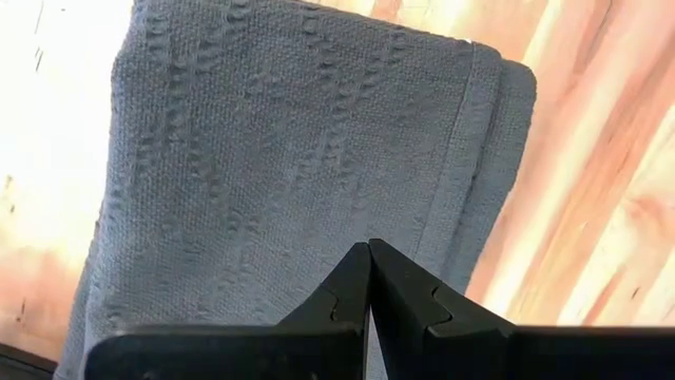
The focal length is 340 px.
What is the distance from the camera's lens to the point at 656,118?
0.188 m

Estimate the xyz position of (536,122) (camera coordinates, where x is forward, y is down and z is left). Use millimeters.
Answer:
(187, -39, -108)

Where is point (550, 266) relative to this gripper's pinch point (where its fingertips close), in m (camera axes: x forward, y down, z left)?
(0.090, 0.024, -0.114)

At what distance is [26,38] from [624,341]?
25.6 cm

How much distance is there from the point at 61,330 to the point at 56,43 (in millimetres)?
163

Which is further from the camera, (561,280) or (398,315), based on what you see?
(561,280)

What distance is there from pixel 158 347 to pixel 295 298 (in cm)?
14.4

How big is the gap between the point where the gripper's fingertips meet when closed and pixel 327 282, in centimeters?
4.0

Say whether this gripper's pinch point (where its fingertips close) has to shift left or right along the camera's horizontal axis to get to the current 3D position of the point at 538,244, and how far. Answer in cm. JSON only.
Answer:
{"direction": "right", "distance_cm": 10.5}

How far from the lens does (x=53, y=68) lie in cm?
17.8

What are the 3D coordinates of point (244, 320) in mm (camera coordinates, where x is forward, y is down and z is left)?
(169, 63, 48)

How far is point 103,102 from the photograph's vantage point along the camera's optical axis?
0.594ft

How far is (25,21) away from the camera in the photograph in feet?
0.572

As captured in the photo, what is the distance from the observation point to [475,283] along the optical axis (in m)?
0.200

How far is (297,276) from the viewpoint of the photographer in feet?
0.569

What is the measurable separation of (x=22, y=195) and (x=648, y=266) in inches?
14.29

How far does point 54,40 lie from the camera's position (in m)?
0.176

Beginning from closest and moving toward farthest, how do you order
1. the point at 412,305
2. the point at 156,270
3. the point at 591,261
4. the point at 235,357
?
the point at 235,357, the point at 412,305, the point at 156,270, the point at 591,261

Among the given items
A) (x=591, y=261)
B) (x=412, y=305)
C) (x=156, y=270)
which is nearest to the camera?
(x=412, y=305)

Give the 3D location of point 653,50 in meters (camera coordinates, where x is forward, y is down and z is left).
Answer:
(0.182, -0.077, -0.168)

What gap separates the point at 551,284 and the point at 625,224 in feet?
0.180

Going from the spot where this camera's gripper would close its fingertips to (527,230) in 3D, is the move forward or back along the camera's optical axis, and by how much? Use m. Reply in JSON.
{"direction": "forward", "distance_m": 0.087}

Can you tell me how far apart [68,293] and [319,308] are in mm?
210

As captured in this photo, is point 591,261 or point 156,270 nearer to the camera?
point 156,270

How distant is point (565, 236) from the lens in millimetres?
197

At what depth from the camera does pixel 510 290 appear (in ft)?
0.662

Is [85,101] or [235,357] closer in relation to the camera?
[235,357]
